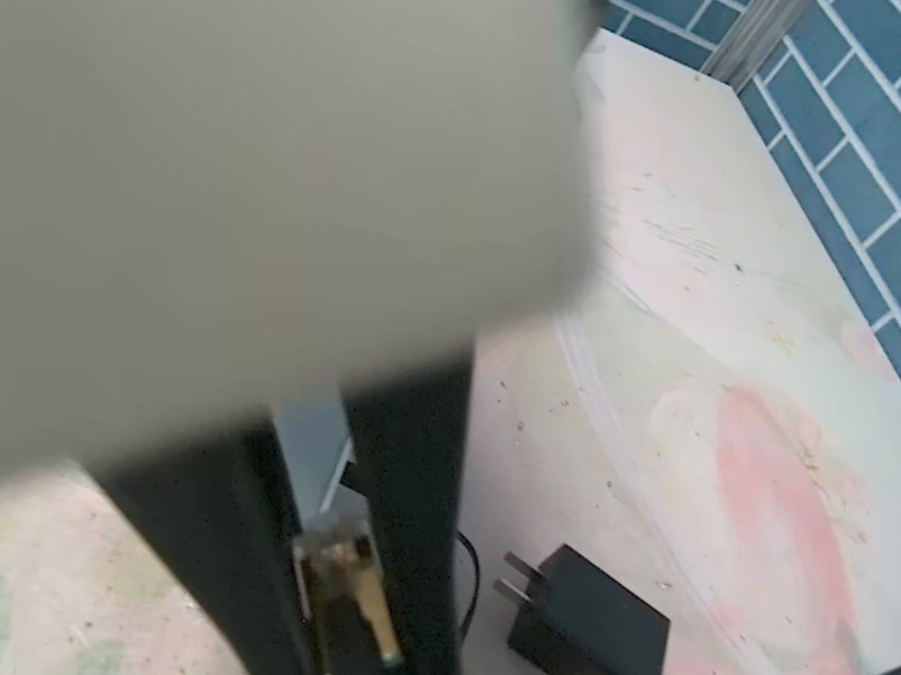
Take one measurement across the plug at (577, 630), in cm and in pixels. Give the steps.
Actual size: about 4.1 cm
Endpoints: (546, 674), (615, 578)
Apparent size = sqrt((615 - 546)^2 + (674 - 578)^2) = 118 px
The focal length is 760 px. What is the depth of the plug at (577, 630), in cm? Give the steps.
Distance from the camera = focal length * actual size / apparent size = 760 * 4.1 / 118 = 26.4 cm
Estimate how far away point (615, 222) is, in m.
0.490
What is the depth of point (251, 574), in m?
0.092
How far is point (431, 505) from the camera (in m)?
0.095
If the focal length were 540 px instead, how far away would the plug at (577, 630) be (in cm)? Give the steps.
Distance from the camera = focal length * actual size / apparent size = 540 * 4.1 / 118 = 18.8 cm
